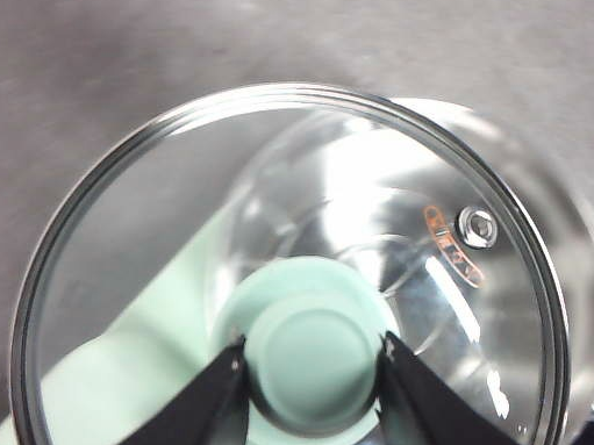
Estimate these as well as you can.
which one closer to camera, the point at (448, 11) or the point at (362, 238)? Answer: the point at (362, 238)
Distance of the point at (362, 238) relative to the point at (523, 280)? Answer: around 5.0 cm
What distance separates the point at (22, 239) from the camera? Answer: around 33.4 cm
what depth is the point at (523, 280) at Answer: around 15.1 cm
